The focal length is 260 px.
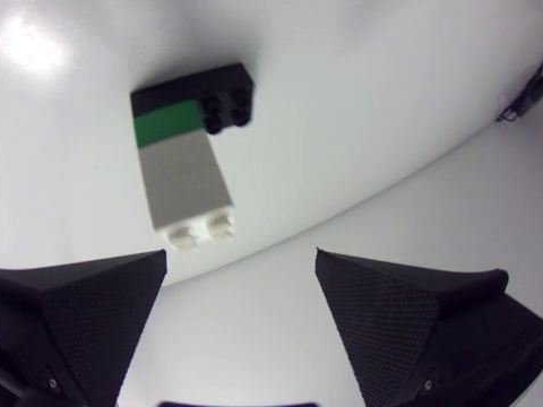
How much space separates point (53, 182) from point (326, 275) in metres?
0.180

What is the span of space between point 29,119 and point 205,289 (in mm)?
720

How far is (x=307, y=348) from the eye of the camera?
640 mm

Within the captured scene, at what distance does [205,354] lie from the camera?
68.9 centimetres

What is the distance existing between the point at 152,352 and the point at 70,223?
768 mm

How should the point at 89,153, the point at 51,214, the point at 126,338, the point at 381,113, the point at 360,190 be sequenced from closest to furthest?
1. the point at 126,338
2. the point at 89,153
3. the point at 51,214
4. the point at 381,113
5. the point at 360,190

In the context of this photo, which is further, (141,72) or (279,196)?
(279,196)

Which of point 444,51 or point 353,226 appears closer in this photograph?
point 444,51

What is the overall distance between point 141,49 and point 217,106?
0.048 meters

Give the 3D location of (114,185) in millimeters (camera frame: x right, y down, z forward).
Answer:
(-118, -12, 170)

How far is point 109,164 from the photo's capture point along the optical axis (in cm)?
14.6

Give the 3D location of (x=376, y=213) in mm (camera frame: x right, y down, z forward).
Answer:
(292, 29, 677)

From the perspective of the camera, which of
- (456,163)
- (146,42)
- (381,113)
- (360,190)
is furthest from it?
(456,163)

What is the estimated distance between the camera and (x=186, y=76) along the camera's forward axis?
114 mm

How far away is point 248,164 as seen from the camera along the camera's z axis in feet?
0.758

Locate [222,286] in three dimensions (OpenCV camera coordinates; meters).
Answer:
(-0.140, 0.246, 0.721)

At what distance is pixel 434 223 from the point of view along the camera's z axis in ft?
2.077

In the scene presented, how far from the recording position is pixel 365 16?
0.117 meters

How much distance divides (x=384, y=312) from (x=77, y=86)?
0.151 meters

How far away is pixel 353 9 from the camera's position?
0.110 m

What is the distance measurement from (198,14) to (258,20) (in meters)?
0.030

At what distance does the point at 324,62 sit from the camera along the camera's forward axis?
0.145 metres
